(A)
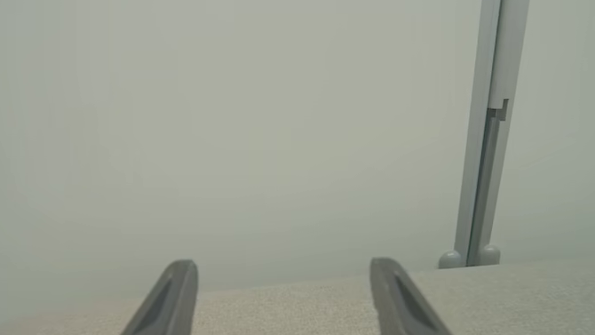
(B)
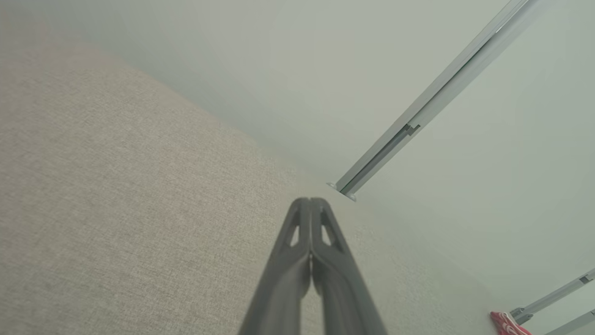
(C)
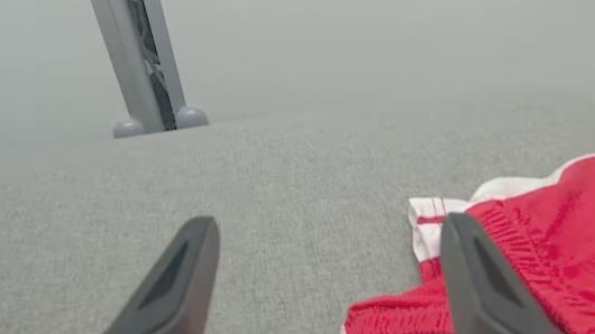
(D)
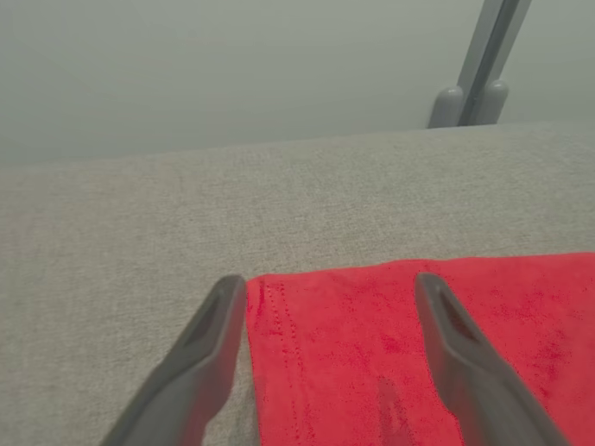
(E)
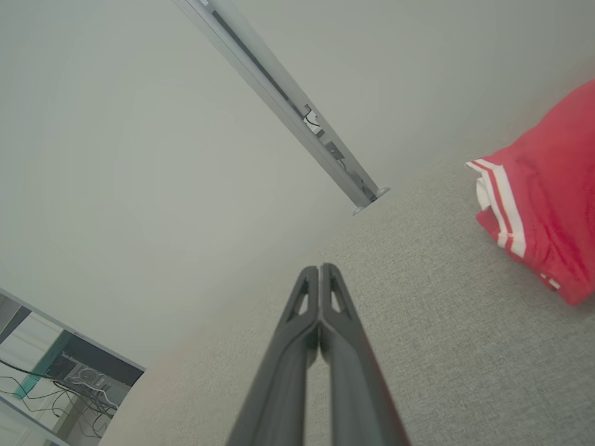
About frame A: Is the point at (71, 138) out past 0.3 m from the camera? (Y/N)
Y.
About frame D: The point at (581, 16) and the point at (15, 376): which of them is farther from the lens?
point at (581, 16)
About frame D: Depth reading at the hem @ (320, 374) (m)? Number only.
0.154
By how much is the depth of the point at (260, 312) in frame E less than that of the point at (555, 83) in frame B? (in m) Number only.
0.236
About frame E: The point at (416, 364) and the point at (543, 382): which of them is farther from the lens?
point at (416, 364)
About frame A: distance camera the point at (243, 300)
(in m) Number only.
0.438
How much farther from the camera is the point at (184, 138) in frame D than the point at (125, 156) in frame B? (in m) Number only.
0.282
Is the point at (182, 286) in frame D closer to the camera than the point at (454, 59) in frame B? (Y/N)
Y.
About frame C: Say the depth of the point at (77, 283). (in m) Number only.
0.264
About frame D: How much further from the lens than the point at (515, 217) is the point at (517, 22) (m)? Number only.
0.313
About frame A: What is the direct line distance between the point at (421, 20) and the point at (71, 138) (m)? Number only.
0.543
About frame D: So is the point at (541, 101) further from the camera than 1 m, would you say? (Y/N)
N.
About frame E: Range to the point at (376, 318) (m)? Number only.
0.264
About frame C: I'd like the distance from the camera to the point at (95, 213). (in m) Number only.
0.314
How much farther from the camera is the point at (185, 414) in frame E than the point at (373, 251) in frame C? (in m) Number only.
0.118
